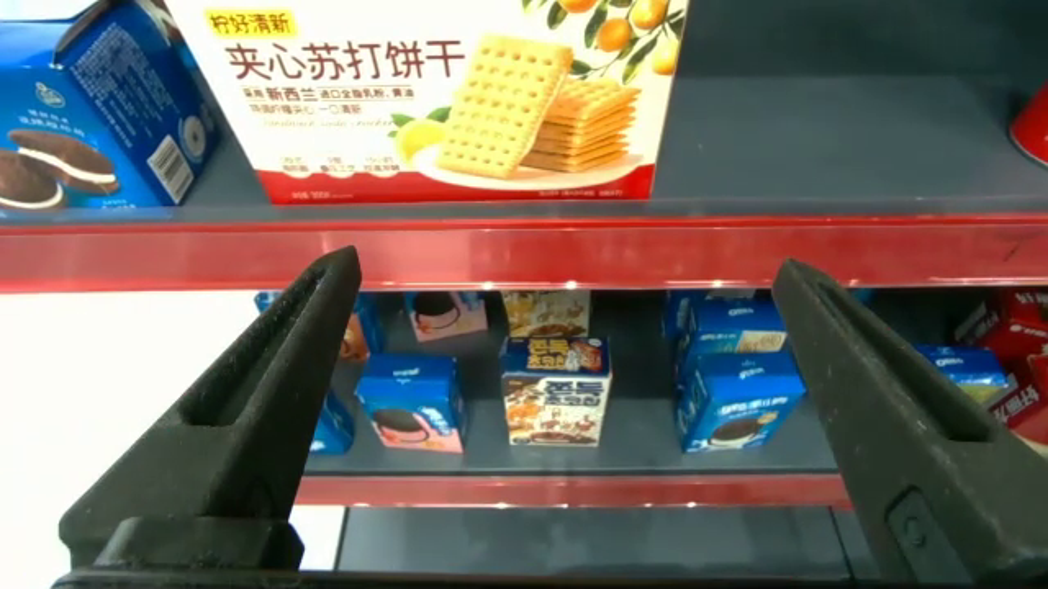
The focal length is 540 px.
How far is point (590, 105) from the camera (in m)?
0.242
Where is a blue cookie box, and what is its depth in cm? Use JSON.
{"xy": [100, 87], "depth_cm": 24.4}
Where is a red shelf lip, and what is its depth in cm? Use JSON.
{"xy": [642, 252], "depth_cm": 29.3}
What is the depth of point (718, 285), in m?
0.302
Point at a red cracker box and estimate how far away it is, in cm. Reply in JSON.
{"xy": [402, 100], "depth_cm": 24.0}
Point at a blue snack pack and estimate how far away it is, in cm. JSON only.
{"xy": [744, 386], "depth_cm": 53.3}
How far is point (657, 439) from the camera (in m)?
0.635
